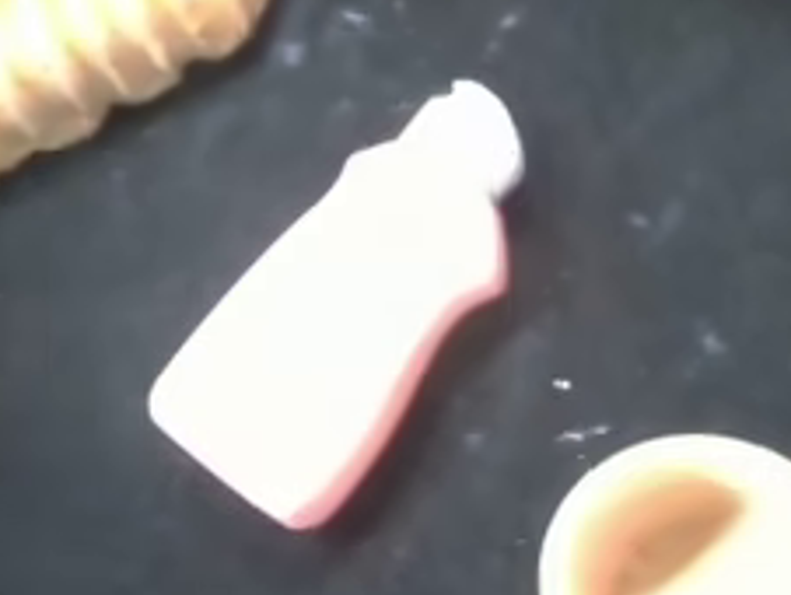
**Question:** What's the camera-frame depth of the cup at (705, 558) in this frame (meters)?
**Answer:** 0.237m or so.

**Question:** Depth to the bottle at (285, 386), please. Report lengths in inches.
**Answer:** Its depth is about 10.7in.

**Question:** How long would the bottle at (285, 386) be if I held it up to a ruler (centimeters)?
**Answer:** That's around 11.5cm.

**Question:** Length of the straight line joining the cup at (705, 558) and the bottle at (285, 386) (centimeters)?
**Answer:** It's about 10.1cm.

